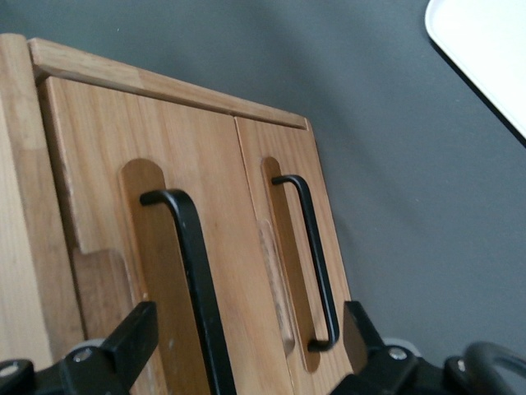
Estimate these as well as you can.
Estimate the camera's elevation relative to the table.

39.4 cm

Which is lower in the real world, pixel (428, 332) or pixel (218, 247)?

pixel (428, 332)

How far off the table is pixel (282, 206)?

13.6 cm

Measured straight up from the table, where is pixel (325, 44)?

0.0 cm

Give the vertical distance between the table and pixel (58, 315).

33.5 cm

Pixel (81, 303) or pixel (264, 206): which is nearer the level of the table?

pixel (264, 206)

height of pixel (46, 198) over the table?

33.0 cm

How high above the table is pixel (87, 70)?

30.1 cm

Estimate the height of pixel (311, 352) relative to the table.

14.3 cm

